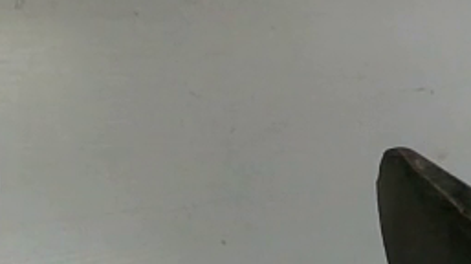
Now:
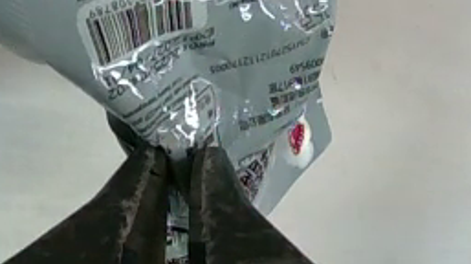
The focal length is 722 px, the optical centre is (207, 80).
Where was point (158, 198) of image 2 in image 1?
on the gripper
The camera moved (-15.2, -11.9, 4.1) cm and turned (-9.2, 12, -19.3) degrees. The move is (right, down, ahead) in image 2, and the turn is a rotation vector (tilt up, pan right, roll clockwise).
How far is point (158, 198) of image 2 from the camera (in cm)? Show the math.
In image 1: it moves with the camera, so can't triangulate
Estimated depth ~ 13.0 cm
